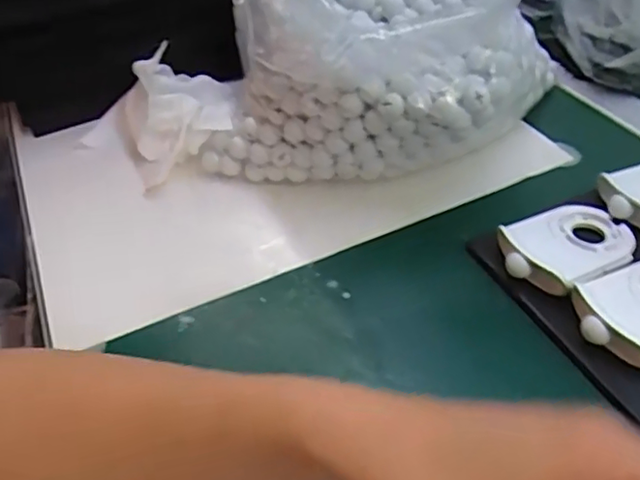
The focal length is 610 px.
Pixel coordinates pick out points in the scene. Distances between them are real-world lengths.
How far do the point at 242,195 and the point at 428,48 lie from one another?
182 millimetres

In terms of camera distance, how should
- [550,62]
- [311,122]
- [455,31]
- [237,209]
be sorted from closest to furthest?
1. [455,31]
2. [311,122]
3. [237,209]
4. [550,62]

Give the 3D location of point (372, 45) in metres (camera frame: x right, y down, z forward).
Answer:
(0.032, -0.118, 0.366)

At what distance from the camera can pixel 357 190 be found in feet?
1.467

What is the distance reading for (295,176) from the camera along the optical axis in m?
0.453

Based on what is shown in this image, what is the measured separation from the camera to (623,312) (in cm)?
32.3

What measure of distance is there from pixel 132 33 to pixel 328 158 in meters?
0.212

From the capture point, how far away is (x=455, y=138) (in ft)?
1.316

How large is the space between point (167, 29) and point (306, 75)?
183 mm

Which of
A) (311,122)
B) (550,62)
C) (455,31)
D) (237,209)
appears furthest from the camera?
(550,62)

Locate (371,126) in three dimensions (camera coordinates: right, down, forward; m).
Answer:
(0.034, -0.075, 0.398)

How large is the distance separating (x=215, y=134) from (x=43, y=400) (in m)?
0.247

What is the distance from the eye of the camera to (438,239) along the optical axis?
0.412m

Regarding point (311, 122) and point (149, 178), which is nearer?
point (311, 122)

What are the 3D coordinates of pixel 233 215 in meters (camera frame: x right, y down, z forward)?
(-0.068, -0.020, 0.486)

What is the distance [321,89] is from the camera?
0.395 m

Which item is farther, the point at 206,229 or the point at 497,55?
the point at 206,229

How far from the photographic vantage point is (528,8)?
0.643 m

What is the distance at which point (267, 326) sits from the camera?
1.209 ft

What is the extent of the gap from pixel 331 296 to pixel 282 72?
15.8cm

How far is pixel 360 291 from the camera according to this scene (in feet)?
1.252

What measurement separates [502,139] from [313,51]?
0.179 m
